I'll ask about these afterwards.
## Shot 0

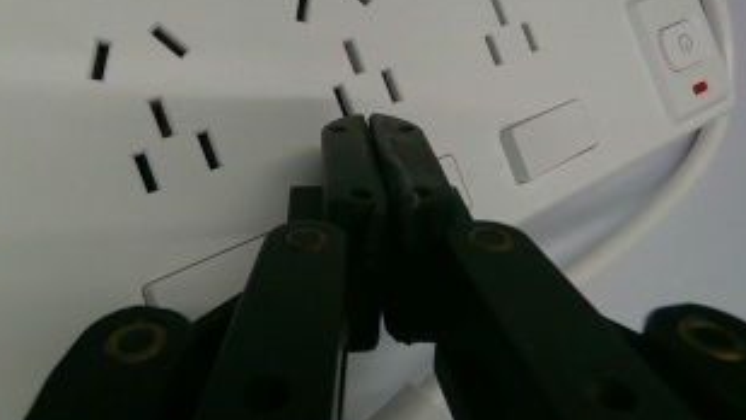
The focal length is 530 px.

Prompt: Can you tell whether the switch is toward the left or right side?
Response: right

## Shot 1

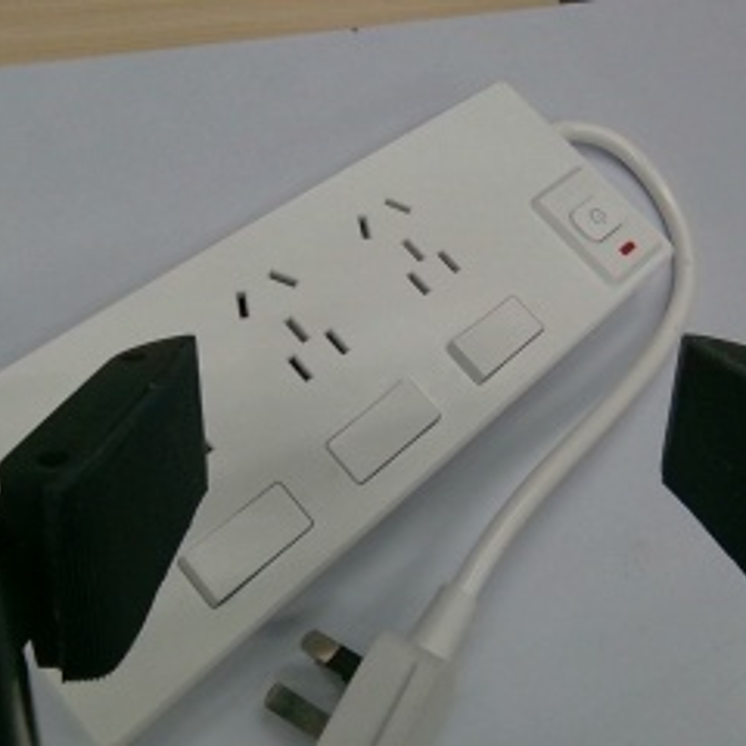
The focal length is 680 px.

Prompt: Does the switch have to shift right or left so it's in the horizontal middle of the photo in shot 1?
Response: right

